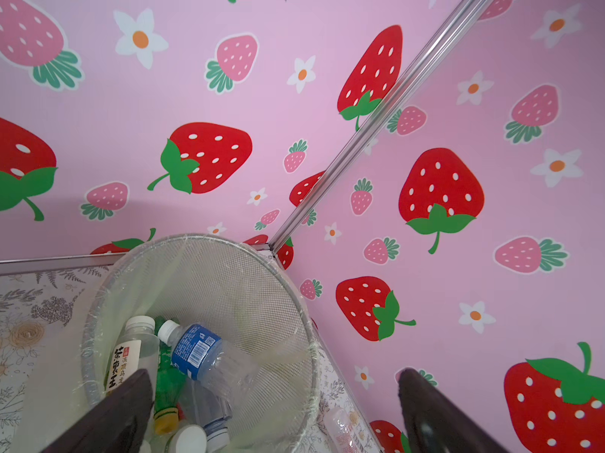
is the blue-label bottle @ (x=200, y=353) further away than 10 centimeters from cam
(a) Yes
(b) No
a
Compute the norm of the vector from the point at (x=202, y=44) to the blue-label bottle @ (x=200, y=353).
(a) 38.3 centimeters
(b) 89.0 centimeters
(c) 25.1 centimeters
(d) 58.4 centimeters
a
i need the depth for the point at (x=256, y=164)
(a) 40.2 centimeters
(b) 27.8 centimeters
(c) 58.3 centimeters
c
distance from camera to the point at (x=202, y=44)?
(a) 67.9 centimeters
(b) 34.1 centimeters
b
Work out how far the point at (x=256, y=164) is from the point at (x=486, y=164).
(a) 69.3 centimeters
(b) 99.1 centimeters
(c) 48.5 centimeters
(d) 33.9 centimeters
c
